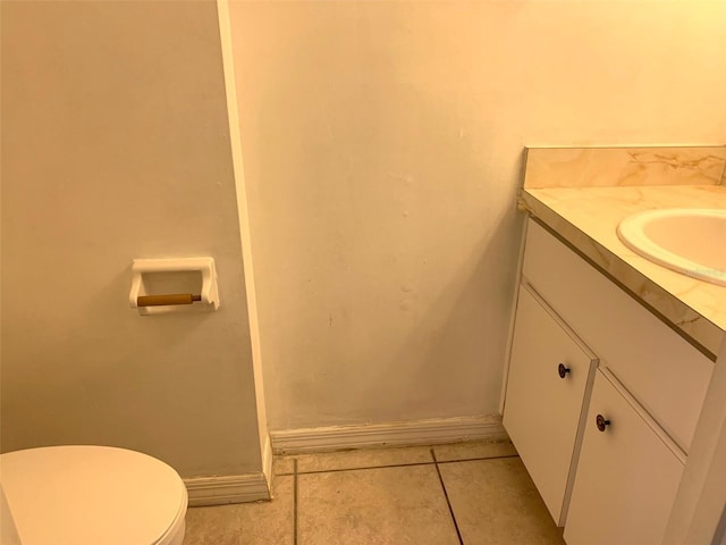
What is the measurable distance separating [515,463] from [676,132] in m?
1.07

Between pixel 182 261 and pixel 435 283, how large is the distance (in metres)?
0.70

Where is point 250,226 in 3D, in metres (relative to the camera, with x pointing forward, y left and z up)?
(1.44, 0.30, 0.12)

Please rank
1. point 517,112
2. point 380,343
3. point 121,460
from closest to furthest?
point 121,460
point 517,112
point 380,343

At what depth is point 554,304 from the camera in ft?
4.38

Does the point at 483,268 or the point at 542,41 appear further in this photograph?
the point at 483,268

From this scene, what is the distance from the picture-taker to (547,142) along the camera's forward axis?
4.68 feet

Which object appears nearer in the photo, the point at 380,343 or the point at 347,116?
the point at 347,116

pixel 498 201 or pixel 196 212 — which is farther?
pixel 498 201

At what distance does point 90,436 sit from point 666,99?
175cm

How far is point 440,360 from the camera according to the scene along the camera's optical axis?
5.52 ft

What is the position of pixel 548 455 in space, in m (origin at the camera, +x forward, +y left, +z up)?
(1.38, -0.47, -0.46)

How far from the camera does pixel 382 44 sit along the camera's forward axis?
1.29m

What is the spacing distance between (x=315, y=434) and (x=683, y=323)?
1192 mm

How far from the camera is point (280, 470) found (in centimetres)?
171

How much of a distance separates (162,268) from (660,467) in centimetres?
108

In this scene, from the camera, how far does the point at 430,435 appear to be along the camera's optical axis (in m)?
1.79

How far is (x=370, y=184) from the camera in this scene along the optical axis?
4.69ft

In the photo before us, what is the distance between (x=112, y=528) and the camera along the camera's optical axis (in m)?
1.03

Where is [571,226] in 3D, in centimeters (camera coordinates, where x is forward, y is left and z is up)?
(119, -45, 10)

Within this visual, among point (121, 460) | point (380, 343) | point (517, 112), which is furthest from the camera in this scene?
point (380, 343)

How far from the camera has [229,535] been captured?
1.50 meters

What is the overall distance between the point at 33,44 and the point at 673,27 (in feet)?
4.68
